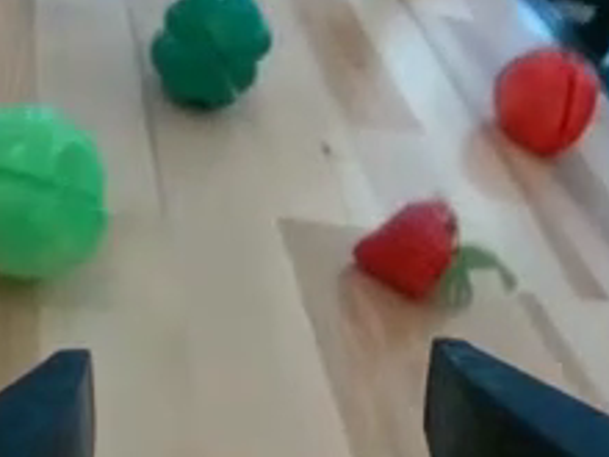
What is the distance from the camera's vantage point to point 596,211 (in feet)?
1.40

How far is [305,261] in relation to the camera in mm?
321

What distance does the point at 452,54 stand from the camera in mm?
511

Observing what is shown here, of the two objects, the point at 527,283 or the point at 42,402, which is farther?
the point at 527,283

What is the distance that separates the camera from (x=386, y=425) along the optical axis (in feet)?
0.90

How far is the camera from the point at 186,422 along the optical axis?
0.808 feet

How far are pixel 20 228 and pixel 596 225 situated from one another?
0.27 meters

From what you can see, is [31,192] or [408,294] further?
[408,294]

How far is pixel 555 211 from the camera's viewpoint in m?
0.41

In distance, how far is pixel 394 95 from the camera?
1.464ft

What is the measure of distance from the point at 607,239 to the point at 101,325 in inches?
9.45

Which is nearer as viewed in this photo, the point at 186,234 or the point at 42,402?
the point at 42,402

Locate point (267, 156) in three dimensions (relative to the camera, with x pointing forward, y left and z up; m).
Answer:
(0.365, 0.016, 0.029)

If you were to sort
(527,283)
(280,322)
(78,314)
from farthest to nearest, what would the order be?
(527,283), (280,322), (78,314)

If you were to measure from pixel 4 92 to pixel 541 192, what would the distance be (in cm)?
23.9

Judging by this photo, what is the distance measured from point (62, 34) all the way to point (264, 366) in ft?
0.63

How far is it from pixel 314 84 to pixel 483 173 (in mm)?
86

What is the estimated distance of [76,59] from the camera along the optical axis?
1.219 feet

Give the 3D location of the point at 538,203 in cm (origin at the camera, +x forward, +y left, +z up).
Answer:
(41.1, -10.0, 1.1)

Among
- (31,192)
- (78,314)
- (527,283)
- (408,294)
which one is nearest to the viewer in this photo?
(31,192)

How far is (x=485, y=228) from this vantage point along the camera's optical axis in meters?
0.38

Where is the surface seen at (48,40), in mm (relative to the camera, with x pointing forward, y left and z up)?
(375, 111, 81)
